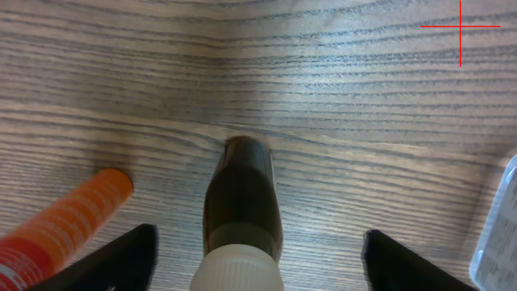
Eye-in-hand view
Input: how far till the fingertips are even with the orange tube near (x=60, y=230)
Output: 0.021 m.
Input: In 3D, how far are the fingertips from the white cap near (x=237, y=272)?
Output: 0.024 m.
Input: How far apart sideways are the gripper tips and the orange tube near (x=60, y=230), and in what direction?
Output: 0.092 m to the left.
